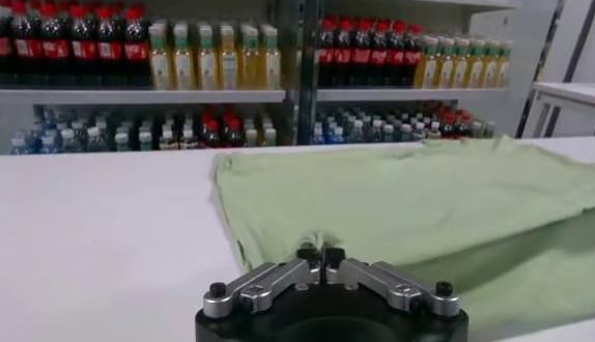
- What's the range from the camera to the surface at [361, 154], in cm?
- Looks like 49.4 centimeters.
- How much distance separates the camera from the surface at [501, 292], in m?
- It's about 0.265 meters away.
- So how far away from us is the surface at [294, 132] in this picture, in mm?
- The depth is 1179 millimeters.
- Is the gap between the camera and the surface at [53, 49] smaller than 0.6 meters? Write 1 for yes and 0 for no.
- 0
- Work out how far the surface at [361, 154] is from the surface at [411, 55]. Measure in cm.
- Approximately 95.4 centimeters.
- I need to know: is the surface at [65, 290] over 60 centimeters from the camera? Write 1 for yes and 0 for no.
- 0
